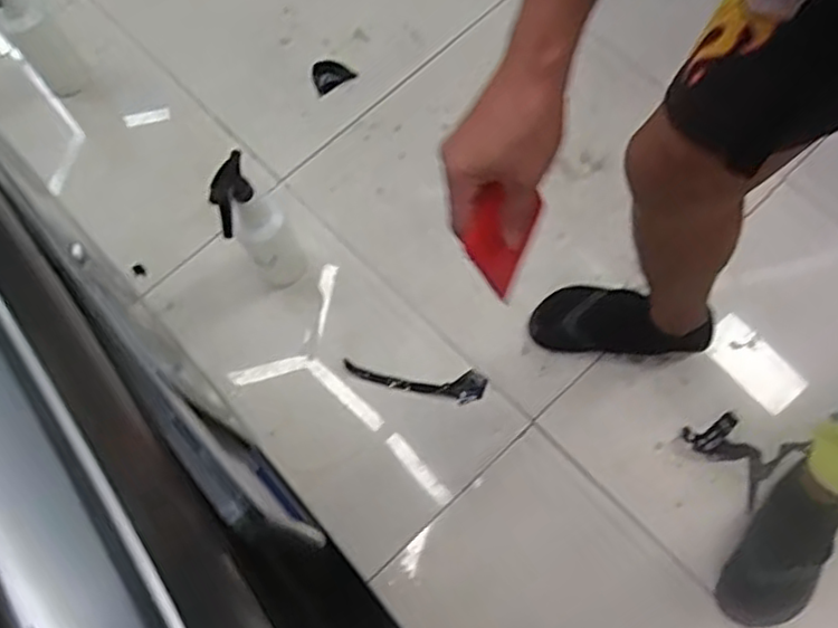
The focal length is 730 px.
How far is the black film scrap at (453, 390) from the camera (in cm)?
114.7
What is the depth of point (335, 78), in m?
1.352
